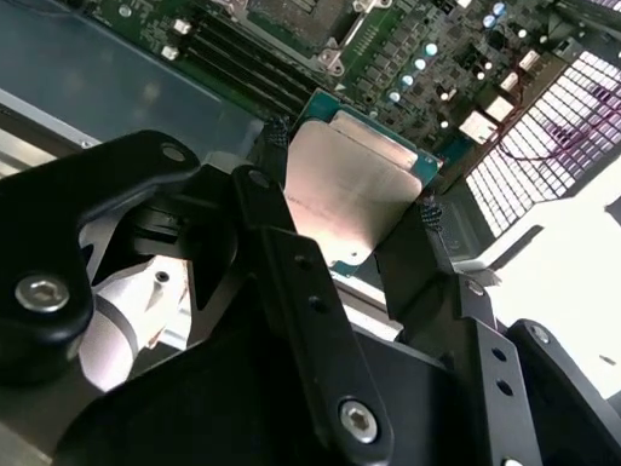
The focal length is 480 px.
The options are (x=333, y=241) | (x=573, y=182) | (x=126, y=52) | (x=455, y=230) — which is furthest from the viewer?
(x=126, y=52)

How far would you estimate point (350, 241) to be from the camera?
155 millimetres

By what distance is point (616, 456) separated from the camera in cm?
8.5

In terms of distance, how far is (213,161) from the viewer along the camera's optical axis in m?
0.118

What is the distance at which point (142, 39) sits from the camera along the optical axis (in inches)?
13.14

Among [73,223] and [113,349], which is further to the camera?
[113,349]

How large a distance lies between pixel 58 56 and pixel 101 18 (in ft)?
0.167

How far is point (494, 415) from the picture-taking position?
3.03 inches

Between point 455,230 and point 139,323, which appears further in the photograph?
point 139,323

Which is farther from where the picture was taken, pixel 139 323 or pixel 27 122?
pixel 139 323

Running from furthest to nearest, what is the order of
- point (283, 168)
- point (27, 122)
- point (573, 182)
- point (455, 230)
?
point (455, 230) > point (573, 182) > point (27, 122) > point (283, 168)

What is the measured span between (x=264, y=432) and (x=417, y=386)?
0.031m

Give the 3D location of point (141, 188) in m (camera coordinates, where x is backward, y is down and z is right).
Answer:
(-0.091, -0.009, -0.032)

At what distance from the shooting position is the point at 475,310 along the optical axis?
0.110 meters

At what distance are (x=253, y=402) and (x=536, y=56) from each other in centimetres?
33.2

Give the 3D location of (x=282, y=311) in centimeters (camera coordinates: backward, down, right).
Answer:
(-7.5, 1.2, -0.4)

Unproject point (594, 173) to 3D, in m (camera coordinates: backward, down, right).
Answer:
(-0.226, -0.028, 0.135)

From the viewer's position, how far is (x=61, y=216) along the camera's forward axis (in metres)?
0.075

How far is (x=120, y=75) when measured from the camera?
12.86 inches

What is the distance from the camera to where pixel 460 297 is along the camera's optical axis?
11.1 centimetres

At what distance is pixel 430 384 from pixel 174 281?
39.8cm

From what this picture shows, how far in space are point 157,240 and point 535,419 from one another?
88mm

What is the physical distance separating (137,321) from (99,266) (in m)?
0.330
